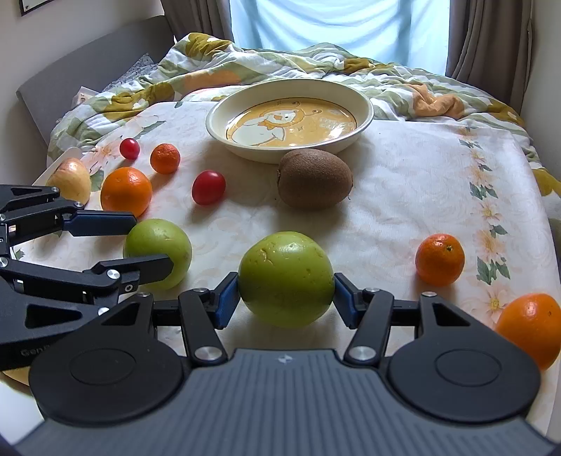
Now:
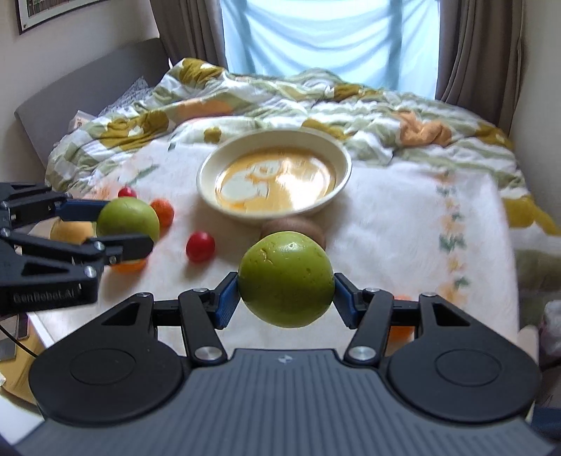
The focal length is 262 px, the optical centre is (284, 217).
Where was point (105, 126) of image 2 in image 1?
[109, 100]
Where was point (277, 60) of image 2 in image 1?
[285, 36]
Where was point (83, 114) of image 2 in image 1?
[87, 90]
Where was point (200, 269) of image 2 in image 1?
[208, 211]
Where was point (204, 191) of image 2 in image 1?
[214, 134]
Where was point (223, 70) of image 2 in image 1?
[230, 43]
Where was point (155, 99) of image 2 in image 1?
[161, 72]
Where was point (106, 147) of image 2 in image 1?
[110, 120]
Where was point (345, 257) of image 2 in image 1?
[374, 198]
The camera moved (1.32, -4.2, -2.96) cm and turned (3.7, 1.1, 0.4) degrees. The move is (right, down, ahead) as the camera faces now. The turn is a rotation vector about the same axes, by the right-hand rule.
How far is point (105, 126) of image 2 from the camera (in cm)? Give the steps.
Same point in image 1: (109, 100)
Lens distortion: too large to triangulate
Estimated depth ≈ 84.7 cm
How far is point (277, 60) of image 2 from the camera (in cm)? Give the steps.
Same point in image 1: (285, 36)
Lens distortion: too large to triangulate
Estimated depth ≈ 137.8 cm
